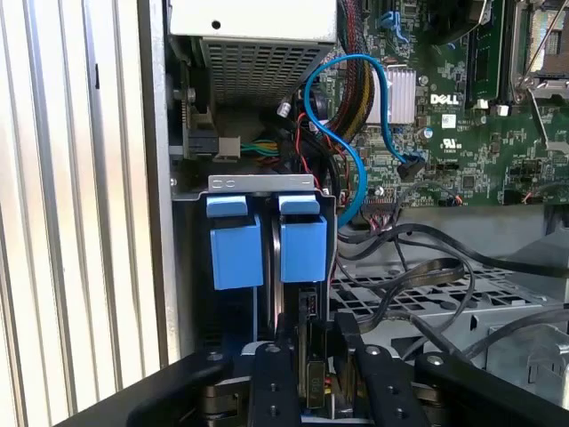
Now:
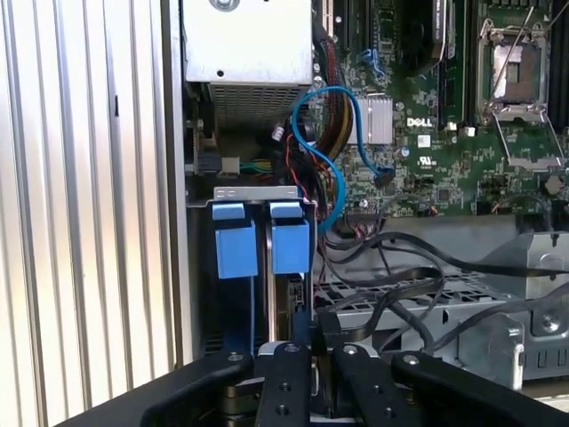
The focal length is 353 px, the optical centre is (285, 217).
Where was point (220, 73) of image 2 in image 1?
[215, 24]
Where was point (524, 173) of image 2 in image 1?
[558, 158]
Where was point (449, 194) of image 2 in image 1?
[474, 181]
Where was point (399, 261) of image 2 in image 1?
[416, 255]
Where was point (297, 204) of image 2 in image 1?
[313, 197]
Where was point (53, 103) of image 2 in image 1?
[22, 72]
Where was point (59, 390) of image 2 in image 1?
[39, 395]
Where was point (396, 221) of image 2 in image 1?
[414, 211]
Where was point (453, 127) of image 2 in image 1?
[484, 105]
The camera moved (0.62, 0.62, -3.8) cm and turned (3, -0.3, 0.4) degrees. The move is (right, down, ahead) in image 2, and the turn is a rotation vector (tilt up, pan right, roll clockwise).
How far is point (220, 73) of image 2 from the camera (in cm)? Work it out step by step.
Match in image 1: (215, 24)
Lens distortion: small
With the camera's turn undone = (215, 24) rotated by (-3, 0.3, -0.4) degrees = (218, 48)
Shift in y = 48 − 73 = -25 px
Pixels from centre = 48 − 217 = -169 px
Depth = (focal length × move down − pixels from centre × move ahead) ÷ shift = (353 × 0.62 − (-169) × (-3.8)) ÷ (-25) = (218.86 − 642.2) ÷ (-25) = -423.34 ÷ (-25) = 16.9 cm
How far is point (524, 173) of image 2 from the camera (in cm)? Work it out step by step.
Match in image 1: (558, 158)
Lens distortion: small
With the camera's turn undone = (558, 158) rotated by (-3, 0.3, -0.4) degrees = (559, 175)
Shift in x = 559 − 524 = 35 px
Pixels from centre = 559 − 285 = 274 px
Depth = (focal length × move right − pixels from centre × move ahead) ÷ shift = (353 × 0.62 − 274 × (-3.8)) ÷ 35 = (218.86 − (-1041.2)) ÷ 35 = 1260.06 ÷ 35 = 36.0 cm
